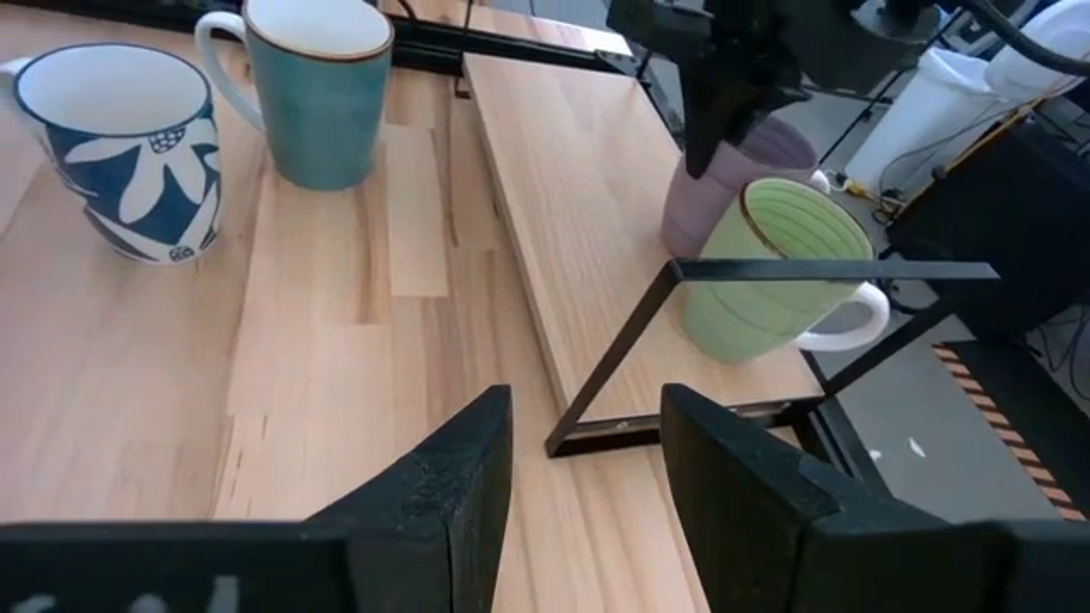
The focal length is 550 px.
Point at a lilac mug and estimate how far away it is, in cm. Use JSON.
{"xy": [774, 154], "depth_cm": 38.8}
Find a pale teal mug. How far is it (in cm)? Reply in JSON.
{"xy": [780, 223], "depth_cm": 35.3}
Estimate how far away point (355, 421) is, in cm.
32.8
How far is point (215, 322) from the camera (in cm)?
34.0
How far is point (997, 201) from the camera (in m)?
1.939
